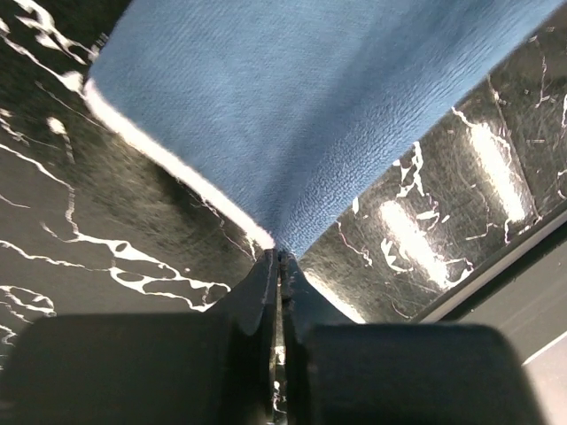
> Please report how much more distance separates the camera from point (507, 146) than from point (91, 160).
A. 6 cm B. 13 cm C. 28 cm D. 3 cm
A.
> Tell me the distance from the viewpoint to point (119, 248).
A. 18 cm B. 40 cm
A.
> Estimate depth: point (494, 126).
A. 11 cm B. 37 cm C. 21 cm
C.
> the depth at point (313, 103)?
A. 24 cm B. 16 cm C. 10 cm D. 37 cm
B.
